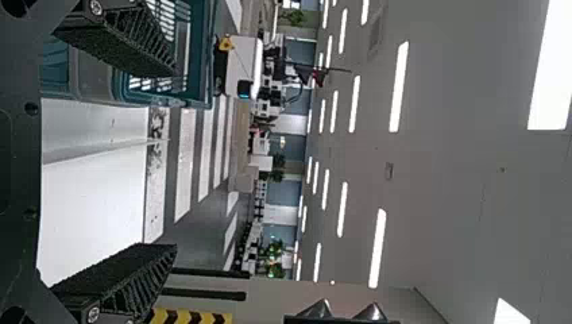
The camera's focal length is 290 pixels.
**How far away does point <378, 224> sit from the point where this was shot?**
Looks like 174.5 inches.

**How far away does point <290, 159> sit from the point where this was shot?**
Looks like 516.2 inches.

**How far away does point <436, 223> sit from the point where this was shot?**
Looks like 114.8 inches.

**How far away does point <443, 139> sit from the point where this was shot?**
Looks like 116.2 inches.

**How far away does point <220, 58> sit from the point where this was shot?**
Looks like 142.8 inches.

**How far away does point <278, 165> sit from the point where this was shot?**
Looks like 520.2 inches.

